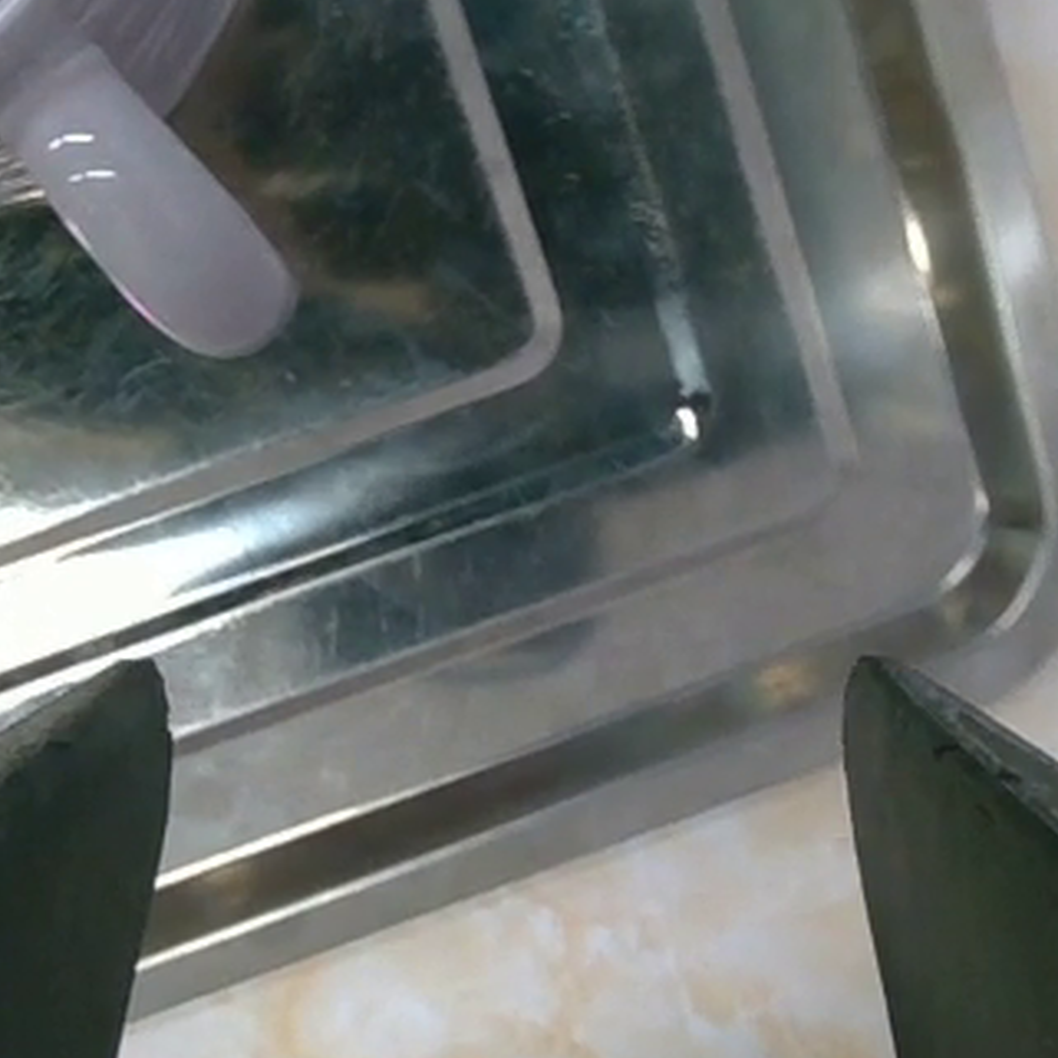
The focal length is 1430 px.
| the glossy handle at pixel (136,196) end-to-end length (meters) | 0.041 |
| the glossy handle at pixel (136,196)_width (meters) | 0.017 |
